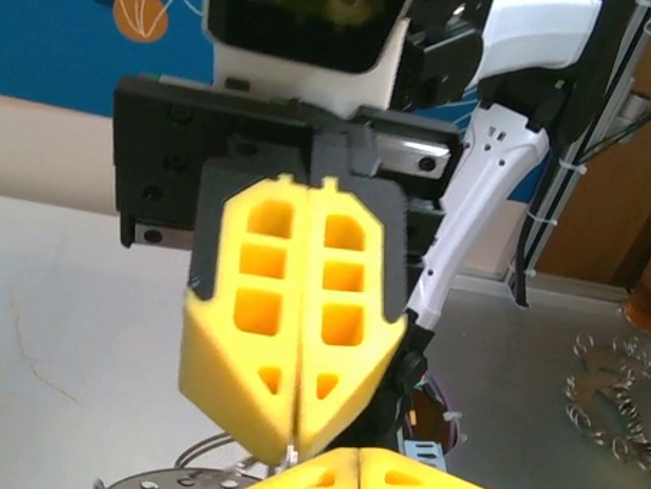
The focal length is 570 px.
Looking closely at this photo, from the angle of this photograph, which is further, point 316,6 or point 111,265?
point 111,265

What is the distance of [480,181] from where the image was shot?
0.46m

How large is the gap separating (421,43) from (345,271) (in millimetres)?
151

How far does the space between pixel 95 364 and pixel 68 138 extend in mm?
334

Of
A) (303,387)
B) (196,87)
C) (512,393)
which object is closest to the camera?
(303,387)

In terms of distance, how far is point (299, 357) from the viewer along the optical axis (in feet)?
0.40

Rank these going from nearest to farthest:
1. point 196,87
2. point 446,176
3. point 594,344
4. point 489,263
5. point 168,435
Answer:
point 196,87
point 446,176
point 168,435
point 594,344
point 489,263

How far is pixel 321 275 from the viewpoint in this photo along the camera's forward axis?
0.430 ft

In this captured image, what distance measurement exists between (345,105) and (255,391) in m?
0.09

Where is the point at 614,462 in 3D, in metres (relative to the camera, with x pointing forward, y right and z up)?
(0.582, 0.312, -0.235)

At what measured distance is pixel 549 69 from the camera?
1.407 ft

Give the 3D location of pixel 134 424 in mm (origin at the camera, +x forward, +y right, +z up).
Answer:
(510, -172, -163)

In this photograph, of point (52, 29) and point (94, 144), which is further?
point (94, 144)

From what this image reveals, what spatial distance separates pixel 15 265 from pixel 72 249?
0.07m

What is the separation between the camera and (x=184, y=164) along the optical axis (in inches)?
6.33

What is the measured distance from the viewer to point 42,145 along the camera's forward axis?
0.75 meters

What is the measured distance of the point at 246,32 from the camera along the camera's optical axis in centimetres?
13.4

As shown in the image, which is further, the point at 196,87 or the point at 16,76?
the point at 16,76

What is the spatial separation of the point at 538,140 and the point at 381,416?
279mm

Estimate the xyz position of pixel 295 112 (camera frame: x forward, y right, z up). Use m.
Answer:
(0.158, -0.008, 0.036)

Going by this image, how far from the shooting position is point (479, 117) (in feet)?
1.54

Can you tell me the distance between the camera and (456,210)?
468 millimetres
